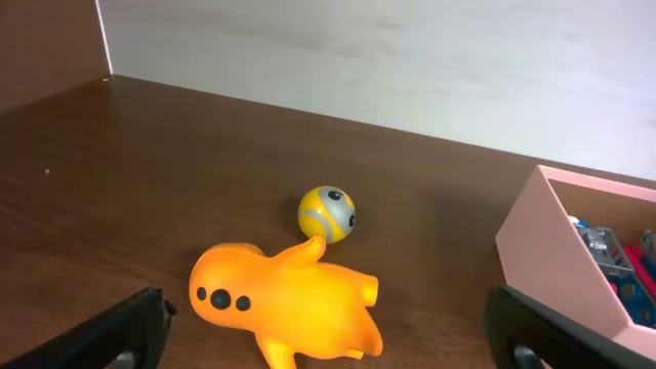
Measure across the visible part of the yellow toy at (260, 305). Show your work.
Actual size ≈ 12.5 cm
Opposite edges: (195, 311), (376, 296)
Apparent size = √((376 - 195)² + (311 - 296)²) = 182 px
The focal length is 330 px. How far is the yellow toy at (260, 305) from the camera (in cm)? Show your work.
Distance from the camera = focal length × actual size / apparent size = 330 × 12.5 / 182 = 22.7 cm
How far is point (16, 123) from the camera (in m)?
0.463
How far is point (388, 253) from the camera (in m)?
0.349
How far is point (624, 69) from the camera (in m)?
0.497
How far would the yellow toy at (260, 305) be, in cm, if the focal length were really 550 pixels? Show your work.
Distance from the camera = focal length × actual size / apparent size = 550 × 12.5 / 182 = 37.8 cm
